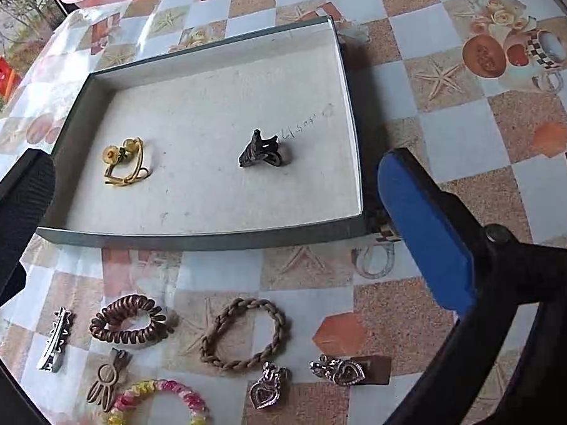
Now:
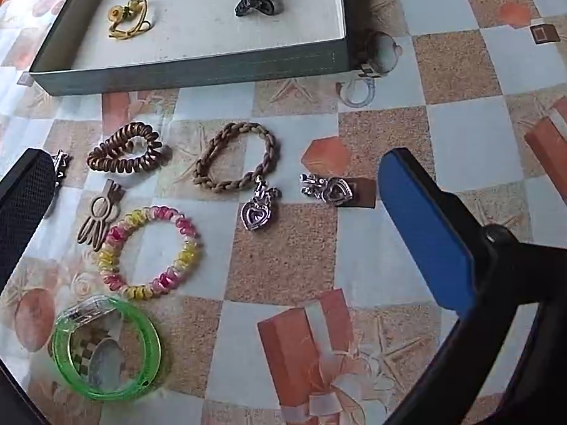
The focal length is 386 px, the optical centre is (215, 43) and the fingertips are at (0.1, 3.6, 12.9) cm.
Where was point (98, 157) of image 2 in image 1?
[101, 327]
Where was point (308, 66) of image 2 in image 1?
[321, 235]
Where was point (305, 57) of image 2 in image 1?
[317, 229]
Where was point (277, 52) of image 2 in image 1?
[286, 230]
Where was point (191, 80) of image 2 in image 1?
[194, 246]
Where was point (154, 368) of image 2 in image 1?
out of view
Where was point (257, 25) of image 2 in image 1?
[264, 179]
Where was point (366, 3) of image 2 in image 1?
[384, 145]
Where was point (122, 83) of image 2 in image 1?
[121, 243]
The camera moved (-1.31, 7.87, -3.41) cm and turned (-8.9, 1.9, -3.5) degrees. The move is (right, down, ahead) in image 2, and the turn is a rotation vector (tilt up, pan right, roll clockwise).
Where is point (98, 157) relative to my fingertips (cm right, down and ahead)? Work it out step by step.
In image 1: (101, 327)
Lens distortion: too large to triangulate
Estimated depth: about 27.7 cm
Right of the camera: about -9.0 cm
Down from the camera: about 8.8 cm
From the fingertips = (right, down, depth) - fingertips = (-9.0, 8.8, 27.7) - (0.1, 3.6, 12.9) = (-9.1, 5.2, 14.8) cm
Between the fingers? no
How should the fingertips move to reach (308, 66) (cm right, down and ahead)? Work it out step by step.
In image 1: (321, 235)
Lens distortion: too large to triangulate
Estimated depth: about 27.8 cm
Right of the camera = (x - centre x) * depth / focal length = (308 - 215) * 27.8 / 386 = 6.7 cm
Down from the camera = (y - centre y) * depth / focal length = (66 - 43) * 27.8 / 386 = 1.7 cm
From the fingertips = (right, down, depth) - fingertips = (6.7, 1.7, 27.8) - (0.1, 3.6, 12.9) = (6.6, -1.9, 14.9) cm
Between the fingers? no
